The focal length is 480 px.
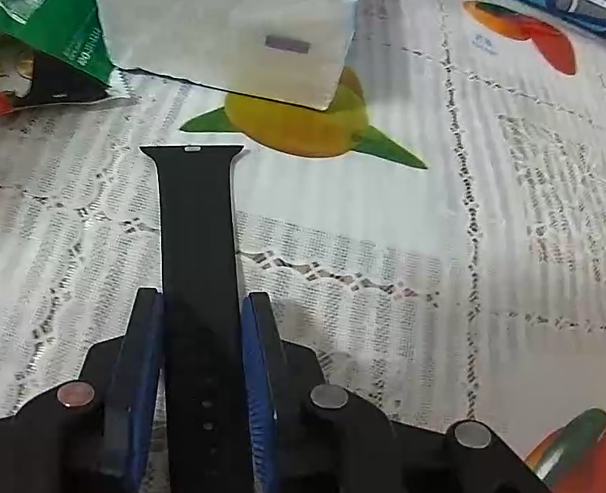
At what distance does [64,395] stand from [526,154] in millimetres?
194

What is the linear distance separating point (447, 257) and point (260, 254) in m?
0.063

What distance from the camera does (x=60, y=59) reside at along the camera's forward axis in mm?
143

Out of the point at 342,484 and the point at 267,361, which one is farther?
the point at 267,361

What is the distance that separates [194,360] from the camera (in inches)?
4.58

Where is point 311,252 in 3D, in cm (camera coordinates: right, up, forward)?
(0.3, -0.2, 14.4)

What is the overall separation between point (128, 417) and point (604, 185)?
0.735ft

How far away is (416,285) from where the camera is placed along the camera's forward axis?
0.483 ft

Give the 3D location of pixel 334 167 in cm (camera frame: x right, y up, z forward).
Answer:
(1.1, 2.7, 16.1)

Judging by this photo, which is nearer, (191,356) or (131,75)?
(191,356)

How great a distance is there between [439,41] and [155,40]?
142 mm

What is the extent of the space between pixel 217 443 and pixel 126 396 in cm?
4.2

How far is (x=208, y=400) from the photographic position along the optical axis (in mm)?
114

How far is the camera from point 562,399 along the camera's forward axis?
140 mm

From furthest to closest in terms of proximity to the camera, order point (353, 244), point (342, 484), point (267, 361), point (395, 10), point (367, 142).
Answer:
1. point (395, 10)
2. point (367, 142)
3. point (353, 244)
4. point (267, 361)
5. point (342, 484)

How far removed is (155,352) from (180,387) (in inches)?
0.94

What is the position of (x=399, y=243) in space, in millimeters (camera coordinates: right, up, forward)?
(32, 1, 153)

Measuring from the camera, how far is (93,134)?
0.477ft

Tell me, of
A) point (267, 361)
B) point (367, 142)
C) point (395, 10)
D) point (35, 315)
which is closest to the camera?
point (267, 361)

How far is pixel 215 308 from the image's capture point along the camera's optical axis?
124mm

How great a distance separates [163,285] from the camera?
0.126 meters

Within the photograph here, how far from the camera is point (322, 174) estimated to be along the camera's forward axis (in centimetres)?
15.9
